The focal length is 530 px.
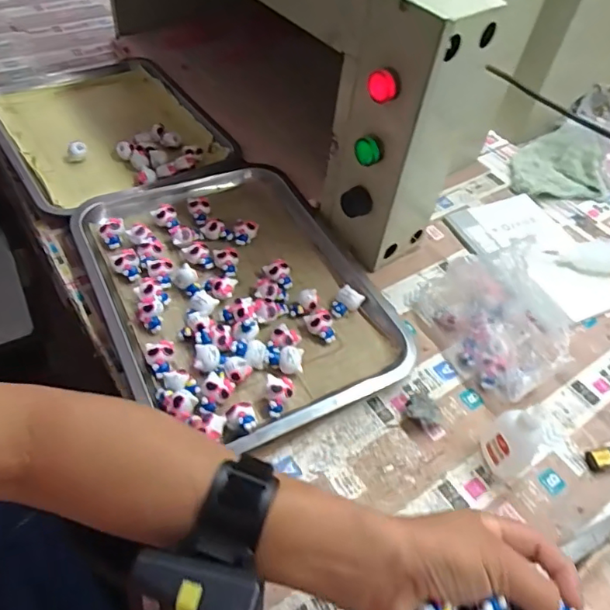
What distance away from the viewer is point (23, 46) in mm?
906

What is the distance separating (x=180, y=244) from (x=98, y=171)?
20.8 centimetres

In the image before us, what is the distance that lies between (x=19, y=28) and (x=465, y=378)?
38.73 inches

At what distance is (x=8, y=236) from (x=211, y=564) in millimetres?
783

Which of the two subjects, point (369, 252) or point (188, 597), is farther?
point (369, 252)

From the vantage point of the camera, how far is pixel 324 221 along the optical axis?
0.639 meters

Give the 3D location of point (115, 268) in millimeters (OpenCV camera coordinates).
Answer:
(-201, -38, 563)

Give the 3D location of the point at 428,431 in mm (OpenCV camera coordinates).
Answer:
(111, 114, 483)

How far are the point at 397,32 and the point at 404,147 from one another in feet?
0.332

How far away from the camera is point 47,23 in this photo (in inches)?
38.28

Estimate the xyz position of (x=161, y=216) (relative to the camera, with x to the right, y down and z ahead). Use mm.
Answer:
(-165, -103, 609)

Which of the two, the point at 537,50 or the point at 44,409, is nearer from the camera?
the point at 44,409

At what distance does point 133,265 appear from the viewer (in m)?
0.561

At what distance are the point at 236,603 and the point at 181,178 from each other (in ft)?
1.709

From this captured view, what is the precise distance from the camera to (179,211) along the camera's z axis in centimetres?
64.3

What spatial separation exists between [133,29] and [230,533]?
0.957 m

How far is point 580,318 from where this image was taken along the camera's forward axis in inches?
23.13

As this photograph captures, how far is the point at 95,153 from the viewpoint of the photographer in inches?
27.61

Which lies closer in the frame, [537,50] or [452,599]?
[452,599]

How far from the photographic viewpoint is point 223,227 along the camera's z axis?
60.9cm

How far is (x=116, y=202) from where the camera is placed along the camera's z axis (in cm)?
61.9

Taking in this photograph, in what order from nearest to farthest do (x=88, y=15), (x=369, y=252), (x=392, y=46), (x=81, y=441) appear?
(x=81, y=441) → (x=392, y=46) → (x=369, y=252) → (x=88, y=15)

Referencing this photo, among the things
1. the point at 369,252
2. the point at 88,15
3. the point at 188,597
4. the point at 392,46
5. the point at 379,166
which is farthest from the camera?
the point at 88,15
